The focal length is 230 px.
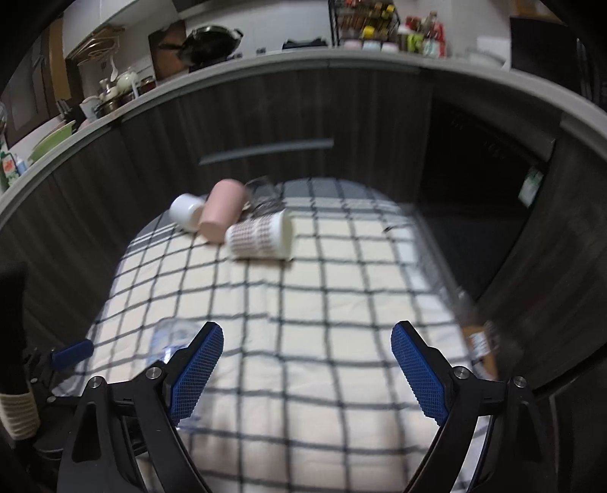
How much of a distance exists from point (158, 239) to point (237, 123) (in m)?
0.621

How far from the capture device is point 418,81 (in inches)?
25.07

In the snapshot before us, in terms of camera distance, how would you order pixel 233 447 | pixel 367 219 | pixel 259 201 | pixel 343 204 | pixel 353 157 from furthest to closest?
pixel 353 157, pixel 343 204, pixel 367 219, pixel 259 201, pixel 233 447

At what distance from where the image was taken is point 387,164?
0.930 metres

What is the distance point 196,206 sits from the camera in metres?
0.395

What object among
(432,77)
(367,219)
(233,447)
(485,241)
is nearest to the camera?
(233,447)

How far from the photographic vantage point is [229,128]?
0.806 m

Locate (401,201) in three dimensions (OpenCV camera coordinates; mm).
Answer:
(463, -294, 1068)

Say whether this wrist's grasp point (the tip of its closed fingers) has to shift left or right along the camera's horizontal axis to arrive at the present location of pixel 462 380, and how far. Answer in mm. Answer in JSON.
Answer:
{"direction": "right", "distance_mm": 55}

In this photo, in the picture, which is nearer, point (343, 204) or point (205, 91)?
point (343, 204)

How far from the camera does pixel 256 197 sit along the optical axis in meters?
0.377

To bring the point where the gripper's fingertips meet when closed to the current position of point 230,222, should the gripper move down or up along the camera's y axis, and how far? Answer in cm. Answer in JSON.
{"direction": "up", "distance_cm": 10.2}

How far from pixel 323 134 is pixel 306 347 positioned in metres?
0.845

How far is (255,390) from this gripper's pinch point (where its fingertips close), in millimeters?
154

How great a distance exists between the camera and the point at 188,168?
92.0cm

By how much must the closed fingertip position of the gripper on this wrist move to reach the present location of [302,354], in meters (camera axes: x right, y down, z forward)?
(-0.007, 0.070, 0.125)

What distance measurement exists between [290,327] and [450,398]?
234 mm

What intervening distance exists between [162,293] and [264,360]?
0.214 meters

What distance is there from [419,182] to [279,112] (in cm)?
69.2

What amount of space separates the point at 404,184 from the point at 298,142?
1.723 ft

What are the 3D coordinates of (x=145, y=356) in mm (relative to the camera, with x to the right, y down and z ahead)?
(-229, 135, 252)

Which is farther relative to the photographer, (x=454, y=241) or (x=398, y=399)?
(x=454, y=241)

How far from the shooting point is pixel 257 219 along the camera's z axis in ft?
1.107

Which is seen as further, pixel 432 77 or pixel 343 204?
pixel 432 77

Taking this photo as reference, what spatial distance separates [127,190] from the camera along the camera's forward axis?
84.5 centimetres

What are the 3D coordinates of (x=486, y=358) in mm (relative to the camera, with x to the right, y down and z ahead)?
(434, 236, 409)

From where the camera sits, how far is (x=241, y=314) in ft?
0.977
